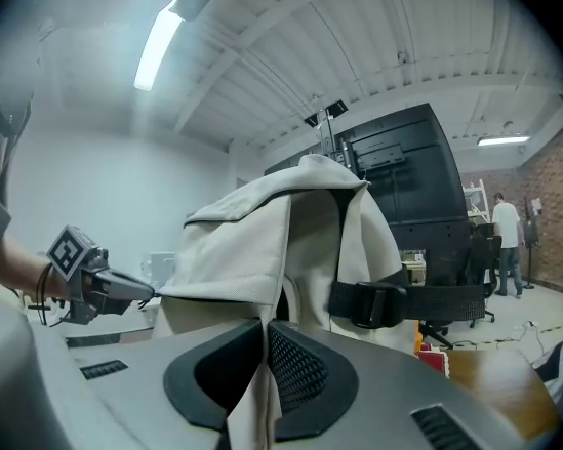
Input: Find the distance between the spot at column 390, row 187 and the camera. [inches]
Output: about 25.6 in
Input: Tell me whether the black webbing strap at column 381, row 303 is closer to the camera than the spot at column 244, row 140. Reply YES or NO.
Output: YES
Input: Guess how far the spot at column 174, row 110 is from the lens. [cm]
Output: about 165.9 cm
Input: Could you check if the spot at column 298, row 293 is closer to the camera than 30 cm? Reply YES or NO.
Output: YES
